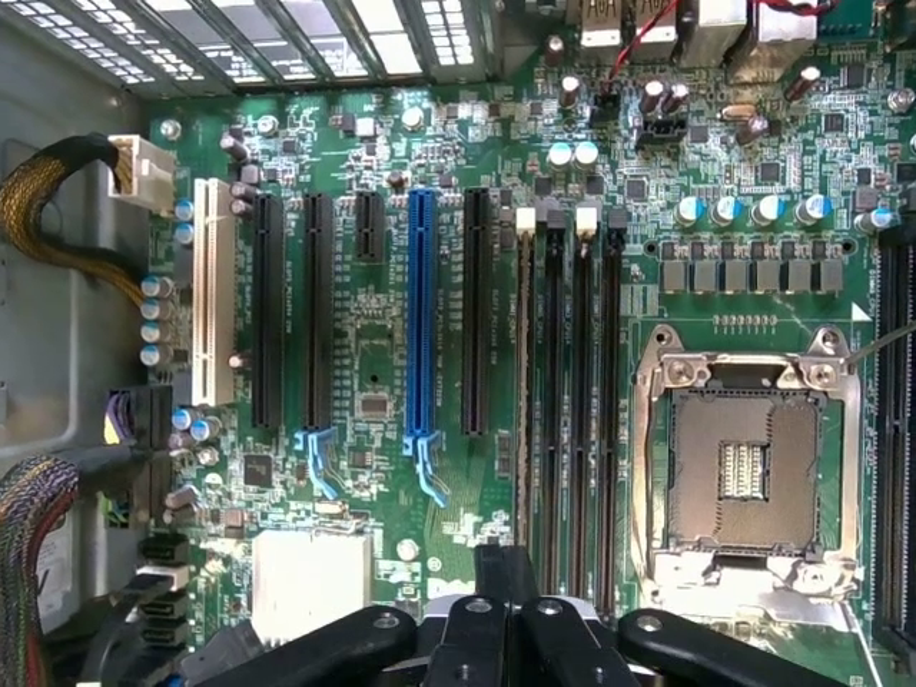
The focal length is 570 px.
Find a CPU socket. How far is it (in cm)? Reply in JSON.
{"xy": [743, 471], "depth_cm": 20.1}
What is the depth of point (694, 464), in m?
0.20
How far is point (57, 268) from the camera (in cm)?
19.6
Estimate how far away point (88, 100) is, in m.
0.21
